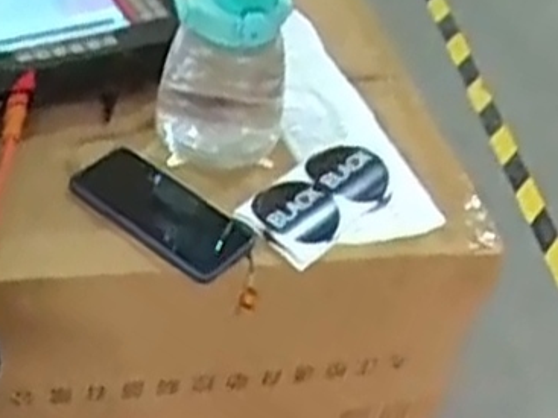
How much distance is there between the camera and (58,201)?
1017mm

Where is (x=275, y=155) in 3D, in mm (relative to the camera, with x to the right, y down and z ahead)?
(-3, -53, 1139)

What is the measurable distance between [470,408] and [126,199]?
0.69 meters

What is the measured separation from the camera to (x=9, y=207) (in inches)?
40.72

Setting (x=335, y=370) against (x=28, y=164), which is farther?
(x=335, y=370)

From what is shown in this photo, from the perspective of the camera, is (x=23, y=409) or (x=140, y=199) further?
(x=140, y=199)

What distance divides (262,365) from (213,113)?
257 mm

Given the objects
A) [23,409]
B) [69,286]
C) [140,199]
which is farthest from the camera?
[140,199]

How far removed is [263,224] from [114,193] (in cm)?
21.3

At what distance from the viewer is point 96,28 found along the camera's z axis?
1142 mm

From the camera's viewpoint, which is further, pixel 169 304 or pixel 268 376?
pixel 268 376

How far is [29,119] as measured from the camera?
109.3 centimetres

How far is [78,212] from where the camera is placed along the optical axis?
101.2cm

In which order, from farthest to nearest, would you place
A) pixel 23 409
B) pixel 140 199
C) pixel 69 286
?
pixel 140 199, pixel 23 409, pixel 69 286

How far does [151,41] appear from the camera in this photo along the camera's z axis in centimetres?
111.3

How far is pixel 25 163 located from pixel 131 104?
15.1 centimetres

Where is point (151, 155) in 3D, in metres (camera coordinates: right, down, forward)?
(-0.125, -0.052, 1.106)

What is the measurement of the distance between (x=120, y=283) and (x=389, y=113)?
0.41 m

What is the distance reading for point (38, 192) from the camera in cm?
102.0

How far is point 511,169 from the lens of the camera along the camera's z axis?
2305mm

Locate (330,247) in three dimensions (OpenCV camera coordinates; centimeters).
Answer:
(4.7, 3.5, 104.0)

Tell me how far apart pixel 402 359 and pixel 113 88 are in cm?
40.4

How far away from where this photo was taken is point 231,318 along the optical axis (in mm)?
1018
